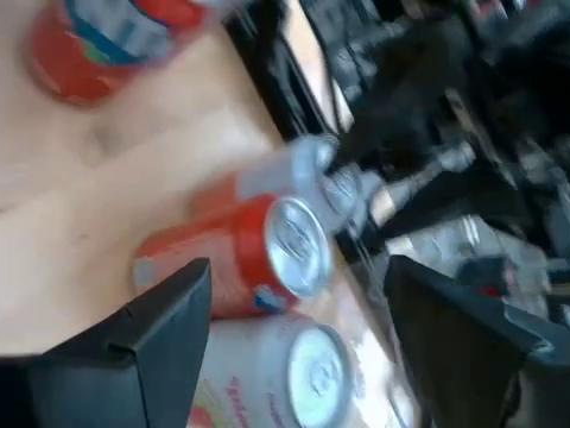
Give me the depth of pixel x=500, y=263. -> 2.987 m
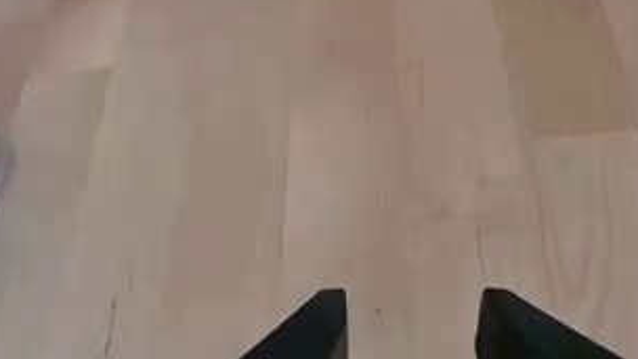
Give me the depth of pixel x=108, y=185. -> 0.296 m
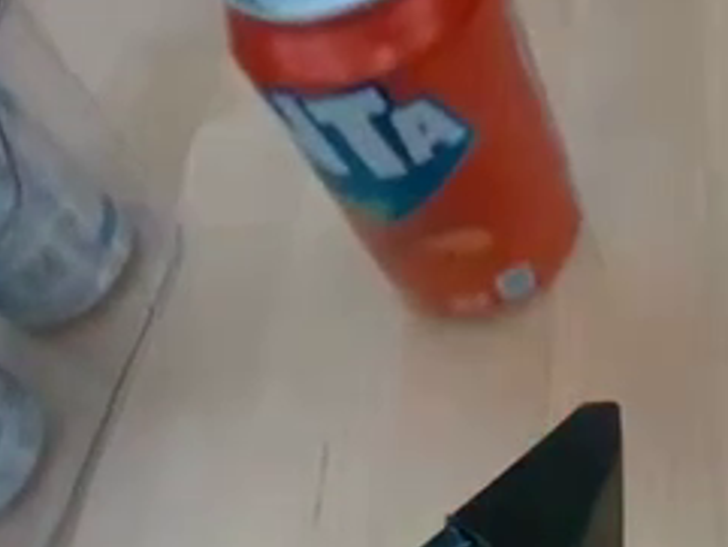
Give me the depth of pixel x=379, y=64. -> 0.209 m
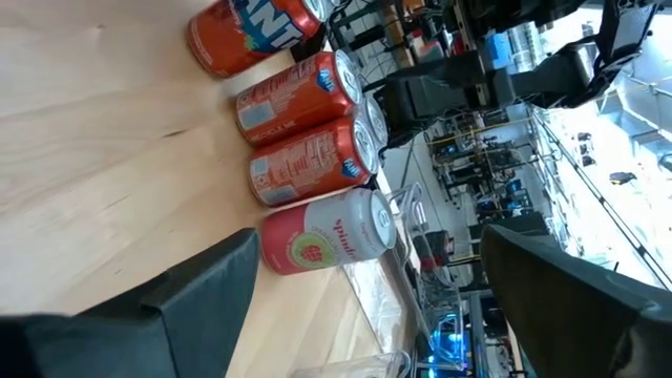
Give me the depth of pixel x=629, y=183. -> 3.822 m
